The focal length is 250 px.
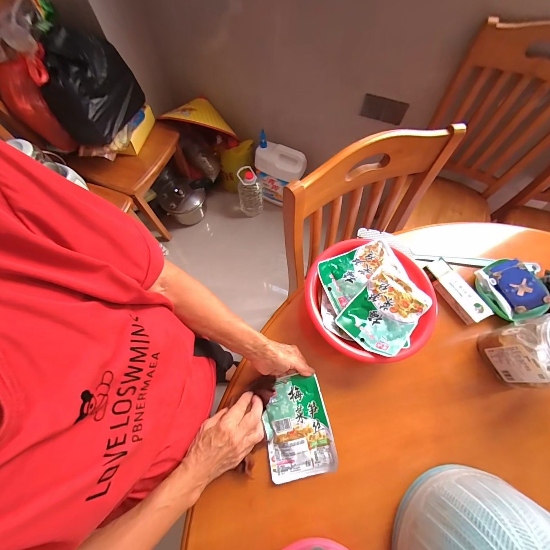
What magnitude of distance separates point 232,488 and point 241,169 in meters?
1.250

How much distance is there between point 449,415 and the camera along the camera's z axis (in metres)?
0.445

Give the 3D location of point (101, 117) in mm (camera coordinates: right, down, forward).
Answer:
(-657, -598, 952)

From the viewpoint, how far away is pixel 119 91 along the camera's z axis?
38.41 inches

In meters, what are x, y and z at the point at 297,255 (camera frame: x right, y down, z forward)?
(0.052, -0.044, 0.584)

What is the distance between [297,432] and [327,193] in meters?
0.452

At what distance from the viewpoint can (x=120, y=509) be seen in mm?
320

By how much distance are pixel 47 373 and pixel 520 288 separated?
741 millimetres

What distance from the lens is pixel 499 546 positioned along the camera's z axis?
0.294 meters

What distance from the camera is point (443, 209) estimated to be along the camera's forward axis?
1043 mm

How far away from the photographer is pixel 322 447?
41.2 centimetres

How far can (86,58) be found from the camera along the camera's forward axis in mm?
849

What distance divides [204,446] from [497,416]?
1.650 ft

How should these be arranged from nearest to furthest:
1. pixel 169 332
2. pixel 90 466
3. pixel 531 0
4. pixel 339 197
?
1. pixel 90 466
2. pixel 169 332
3. pixel 339 197
4. pixel 531 0

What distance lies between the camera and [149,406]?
27.0cm

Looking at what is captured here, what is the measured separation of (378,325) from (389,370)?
0.109 m

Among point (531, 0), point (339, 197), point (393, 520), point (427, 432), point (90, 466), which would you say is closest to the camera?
point (90, 466)

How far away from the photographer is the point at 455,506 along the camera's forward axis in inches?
13.24

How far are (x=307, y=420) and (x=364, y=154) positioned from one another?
1.657 feet

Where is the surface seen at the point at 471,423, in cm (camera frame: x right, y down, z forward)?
(34.4, 26.1, 44.0)

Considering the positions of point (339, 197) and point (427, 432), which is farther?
point (339, 197)

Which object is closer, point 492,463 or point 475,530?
point 475,530

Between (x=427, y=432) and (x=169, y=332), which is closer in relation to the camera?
(x=169, y=332)
